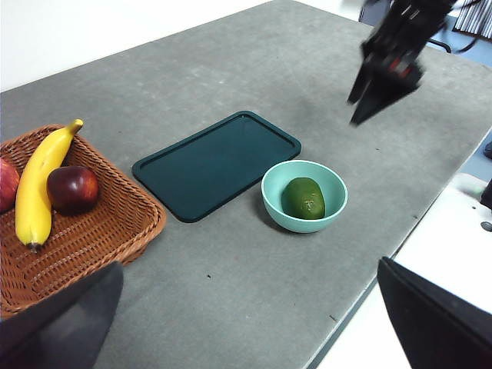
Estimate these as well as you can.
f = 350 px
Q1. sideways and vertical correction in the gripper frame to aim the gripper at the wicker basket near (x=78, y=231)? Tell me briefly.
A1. The gripper should go 23.7 centimetres left and 15.6 centimetres down.

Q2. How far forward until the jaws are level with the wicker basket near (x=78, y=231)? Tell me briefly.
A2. Roughly 31.9 centimetres.

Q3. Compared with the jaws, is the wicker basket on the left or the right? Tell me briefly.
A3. The wicker basket? left.

